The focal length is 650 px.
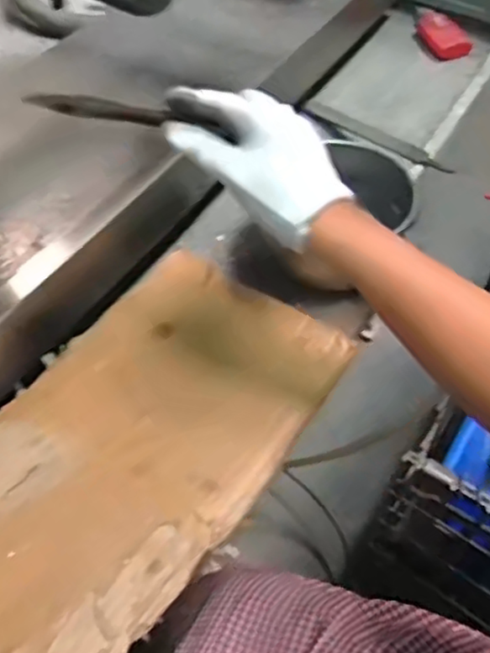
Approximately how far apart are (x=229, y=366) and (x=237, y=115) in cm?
22.0

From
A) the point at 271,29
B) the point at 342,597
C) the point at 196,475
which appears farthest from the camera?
the point at 271,29

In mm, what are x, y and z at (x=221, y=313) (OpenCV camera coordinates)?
(-21, -13, 599)

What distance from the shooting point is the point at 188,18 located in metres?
0.887

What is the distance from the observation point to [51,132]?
0.667 m

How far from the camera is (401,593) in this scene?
1.153 meters

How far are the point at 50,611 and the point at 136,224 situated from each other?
31.5 centimetres

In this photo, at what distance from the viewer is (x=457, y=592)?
1.047 m

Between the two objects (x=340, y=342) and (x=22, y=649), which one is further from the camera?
(x=340, y=342)

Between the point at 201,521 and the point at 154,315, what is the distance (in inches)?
7.80

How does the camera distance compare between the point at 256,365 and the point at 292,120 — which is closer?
the point at 292,120

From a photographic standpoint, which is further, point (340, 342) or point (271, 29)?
point (271, 29)

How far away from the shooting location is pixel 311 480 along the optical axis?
128.2 centimetres

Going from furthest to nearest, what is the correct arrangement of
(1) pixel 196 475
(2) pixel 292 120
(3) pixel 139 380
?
(3) pixel 139 380
(1) pixel 196 475
(2) pixel 292 120

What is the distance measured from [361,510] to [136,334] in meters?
0.779

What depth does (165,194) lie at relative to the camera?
600mm

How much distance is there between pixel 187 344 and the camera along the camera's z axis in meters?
0.579

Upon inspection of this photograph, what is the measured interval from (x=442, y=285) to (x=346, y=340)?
14.8 centimetres

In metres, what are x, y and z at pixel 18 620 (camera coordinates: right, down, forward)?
(-0.148, 0.192, 0.452)

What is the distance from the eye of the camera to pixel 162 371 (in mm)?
561

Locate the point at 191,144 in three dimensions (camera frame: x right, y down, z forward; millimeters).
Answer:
(-35, -121, 431)

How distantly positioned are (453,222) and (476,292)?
1.647 ft

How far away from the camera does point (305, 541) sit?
4.261 feet
